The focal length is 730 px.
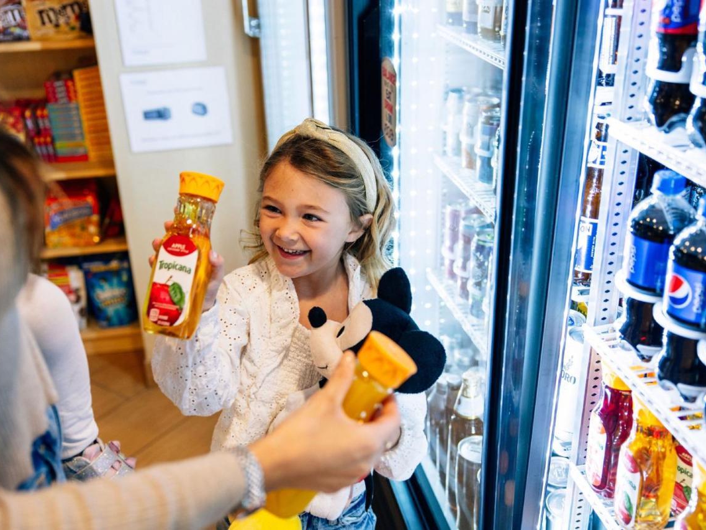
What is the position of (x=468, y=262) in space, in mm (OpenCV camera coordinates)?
(309, -7, 1939)

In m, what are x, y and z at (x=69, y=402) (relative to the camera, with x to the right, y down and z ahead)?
(-0.51, 0.25, 1.31)

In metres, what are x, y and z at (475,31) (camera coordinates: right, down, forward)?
(0.30, -0.57, 1.78)

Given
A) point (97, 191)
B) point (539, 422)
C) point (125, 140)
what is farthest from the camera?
point (97, 191)

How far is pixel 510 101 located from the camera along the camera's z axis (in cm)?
120

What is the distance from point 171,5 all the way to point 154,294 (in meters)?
1.79

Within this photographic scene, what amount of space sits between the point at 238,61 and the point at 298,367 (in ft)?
5.32

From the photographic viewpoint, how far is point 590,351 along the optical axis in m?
1.40

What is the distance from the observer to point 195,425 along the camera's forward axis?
2.86 meters

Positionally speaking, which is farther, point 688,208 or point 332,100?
point 332,100

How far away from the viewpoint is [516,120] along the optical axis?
1.20 metres

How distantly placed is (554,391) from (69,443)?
35.8 inches

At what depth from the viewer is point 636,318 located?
1228 millimetres

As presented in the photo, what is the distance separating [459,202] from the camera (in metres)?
2.15

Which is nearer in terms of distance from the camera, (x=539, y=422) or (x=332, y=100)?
(x=539, y=422)

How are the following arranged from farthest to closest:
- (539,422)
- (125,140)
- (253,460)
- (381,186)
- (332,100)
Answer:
1. (125,140)
2. (332,100)
3. (381,186)
4. (539,422)
5. (253,460)

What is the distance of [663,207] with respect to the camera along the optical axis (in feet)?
3.76

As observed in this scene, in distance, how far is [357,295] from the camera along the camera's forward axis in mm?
1632

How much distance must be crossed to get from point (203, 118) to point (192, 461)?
224cm

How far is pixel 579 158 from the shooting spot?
1.18m

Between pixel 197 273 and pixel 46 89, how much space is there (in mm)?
2322

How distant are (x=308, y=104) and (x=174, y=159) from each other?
0.83 metres

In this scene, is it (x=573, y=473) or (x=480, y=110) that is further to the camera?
(x=480, y=110)
